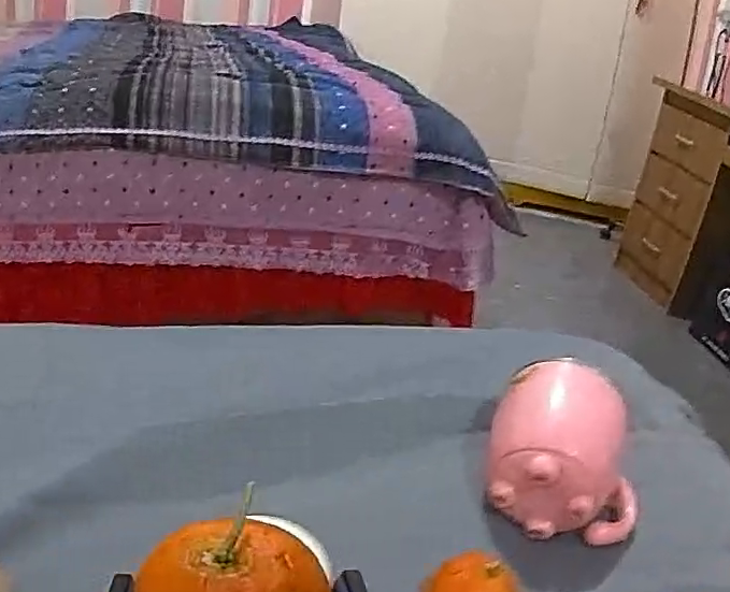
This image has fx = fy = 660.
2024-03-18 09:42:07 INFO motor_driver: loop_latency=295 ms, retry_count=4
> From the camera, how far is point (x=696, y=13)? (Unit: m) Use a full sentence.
The range from the camera to point (x=696, y=13) is 2.58 m.
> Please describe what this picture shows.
A pink mug lies on its side on a grey surface near two orange, round fruit-like objects, with a bed covered in a striped, patterned spread and a wooden drawer unit in the background.
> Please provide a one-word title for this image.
Bedroom
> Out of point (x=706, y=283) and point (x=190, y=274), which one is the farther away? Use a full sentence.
When point (x=706, y=283) and point (x=190, y=274) are compared by camera distance, the farther is point (x=706, y=283).
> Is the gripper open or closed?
The gripper appears to be open.
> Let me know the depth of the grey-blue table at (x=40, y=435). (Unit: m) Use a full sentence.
The grey-blue table at (x=40, y=435) appears at a camera distance of 0.30 m.
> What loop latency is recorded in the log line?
295 ms
